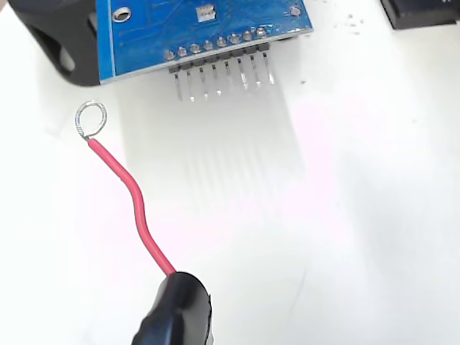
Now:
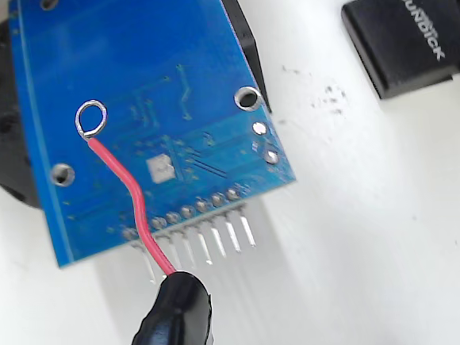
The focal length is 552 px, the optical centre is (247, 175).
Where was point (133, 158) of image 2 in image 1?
[184, 5]
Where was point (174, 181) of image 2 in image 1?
[214, 21]
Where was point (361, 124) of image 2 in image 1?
[374, 45]
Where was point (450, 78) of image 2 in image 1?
[454, 23]
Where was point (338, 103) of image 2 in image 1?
[356, 27]
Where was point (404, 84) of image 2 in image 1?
[414, 16]
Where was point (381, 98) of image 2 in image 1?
[393, 28]
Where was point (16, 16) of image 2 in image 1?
out of view
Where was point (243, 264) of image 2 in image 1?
[258, 143]
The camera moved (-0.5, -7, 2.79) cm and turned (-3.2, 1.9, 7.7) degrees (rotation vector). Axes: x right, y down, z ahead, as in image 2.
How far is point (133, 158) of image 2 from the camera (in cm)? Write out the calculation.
Match in image 1: (184, 5)
Lens distortion: too large to triangulate
Estimated depth: about 17.6 cm
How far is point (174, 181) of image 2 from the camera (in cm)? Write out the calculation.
Match in image 1: (214, 21)
Lens distortion: too large to triangulate
Estimated depth: about 17.2 cm
